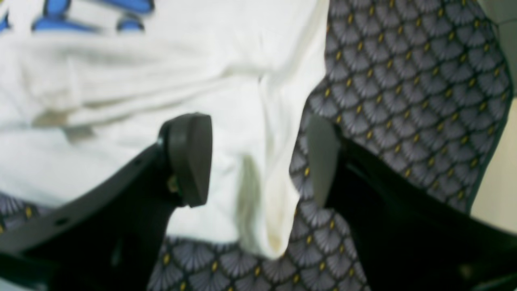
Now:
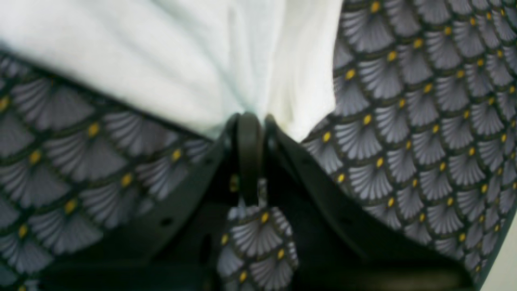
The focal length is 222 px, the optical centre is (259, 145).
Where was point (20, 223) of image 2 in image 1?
out of view
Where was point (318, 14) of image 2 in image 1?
[264, 189]
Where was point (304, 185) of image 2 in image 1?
on the gripper
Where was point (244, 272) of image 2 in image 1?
out of view
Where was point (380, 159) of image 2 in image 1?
[321, 264]
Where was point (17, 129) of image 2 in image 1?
out of view
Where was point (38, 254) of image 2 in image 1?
out of view
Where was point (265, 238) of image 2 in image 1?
out of view
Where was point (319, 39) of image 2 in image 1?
[266, 204]
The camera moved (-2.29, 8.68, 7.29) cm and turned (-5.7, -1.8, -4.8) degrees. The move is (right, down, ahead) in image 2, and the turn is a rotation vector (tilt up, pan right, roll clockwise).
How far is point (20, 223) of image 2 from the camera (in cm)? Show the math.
Same point in image 1: out of view, so can't triangulate
Depth: about 9.9 cm
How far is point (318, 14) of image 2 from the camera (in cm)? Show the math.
Same point in image 1: (264, 189)
Lens distortion: small
Without the rotation = (264, 189) rotated by (5.7, 1.8, 4.8) degrees = (268, 167)
Parallax in y = 167 - 14 = 153 px
Pixels from centre = 167 - 145 = 22 px
Depth = (focal length * move down - pixels from centre * move ahead) / parallax = (222 * 8.68 - 22 * 7.29) / 153 = (1926.96 - 160.38) / 153 = 1766.58 / 153 = 11.5 cm
